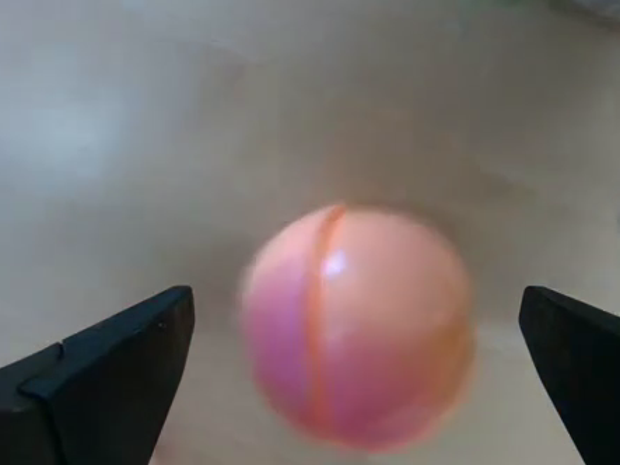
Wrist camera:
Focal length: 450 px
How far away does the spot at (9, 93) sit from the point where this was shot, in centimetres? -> 12 centimeters
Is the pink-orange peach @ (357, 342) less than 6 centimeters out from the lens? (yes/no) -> no
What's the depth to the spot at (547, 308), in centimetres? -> 10 centimeters
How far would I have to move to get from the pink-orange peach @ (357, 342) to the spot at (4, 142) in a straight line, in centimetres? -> 10 centimeters
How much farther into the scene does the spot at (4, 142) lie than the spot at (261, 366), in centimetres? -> 2 centimeters
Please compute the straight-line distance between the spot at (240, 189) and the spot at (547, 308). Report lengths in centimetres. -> 8 centimeters
